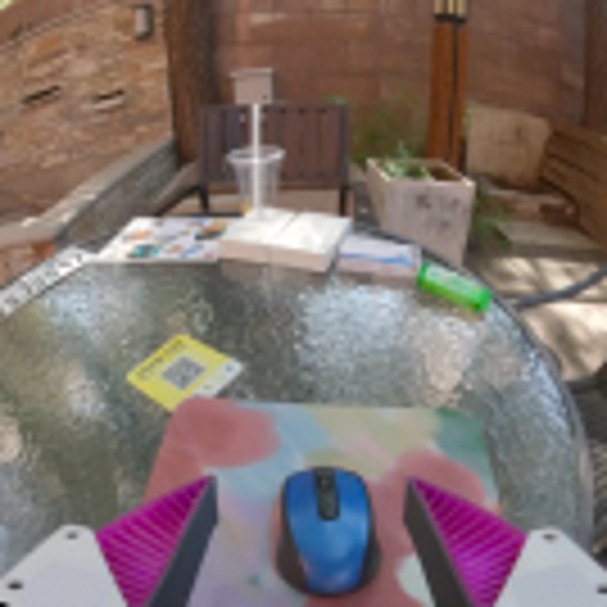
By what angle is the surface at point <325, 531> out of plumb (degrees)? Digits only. 85
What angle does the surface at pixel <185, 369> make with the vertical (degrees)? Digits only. 90
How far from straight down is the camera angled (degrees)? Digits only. 55
